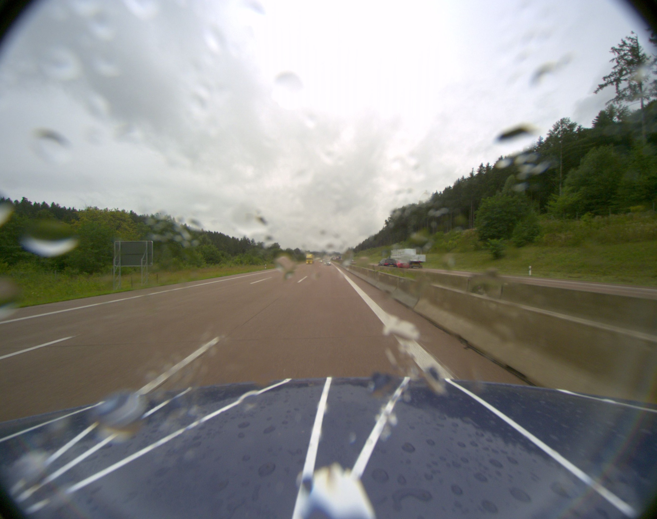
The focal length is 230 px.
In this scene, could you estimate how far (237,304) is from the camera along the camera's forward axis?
9.30m

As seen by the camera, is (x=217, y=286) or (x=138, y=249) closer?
(x=217, y=286)

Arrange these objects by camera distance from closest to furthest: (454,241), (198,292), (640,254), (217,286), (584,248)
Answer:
(198,292) < (217,286) < (640,254) < (584,248) < (454,241)

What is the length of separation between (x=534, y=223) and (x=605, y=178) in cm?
1203

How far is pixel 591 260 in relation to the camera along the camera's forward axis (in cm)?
2429

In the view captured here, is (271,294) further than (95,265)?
No

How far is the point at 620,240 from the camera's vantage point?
24.9m

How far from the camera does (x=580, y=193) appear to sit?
127 feet

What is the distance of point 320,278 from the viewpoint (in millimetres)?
20226

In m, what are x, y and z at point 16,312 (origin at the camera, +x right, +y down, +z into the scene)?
(-12.49, 2.00, 9.20)

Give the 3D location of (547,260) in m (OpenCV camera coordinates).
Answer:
(27.49, -0.17, 29.10)

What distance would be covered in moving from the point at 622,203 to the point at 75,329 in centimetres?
5601

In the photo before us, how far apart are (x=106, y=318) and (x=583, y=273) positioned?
117 feet

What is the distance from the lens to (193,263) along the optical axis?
5036 cm

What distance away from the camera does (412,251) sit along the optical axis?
142 feet

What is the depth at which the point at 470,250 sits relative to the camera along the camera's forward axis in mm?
51681

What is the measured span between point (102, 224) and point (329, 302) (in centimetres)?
4323

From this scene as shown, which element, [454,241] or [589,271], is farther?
[454,241]

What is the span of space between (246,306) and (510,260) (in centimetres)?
4067

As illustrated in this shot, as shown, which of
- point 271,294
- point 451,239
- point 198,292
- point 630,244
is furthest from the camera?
point 451,239

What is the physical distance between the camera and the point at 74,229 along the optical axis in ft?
120

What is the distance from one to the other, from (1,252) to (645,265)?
64.7 metres

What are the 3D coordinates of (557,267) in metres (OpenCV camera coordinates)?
(26.03, 0.60, 26.44)
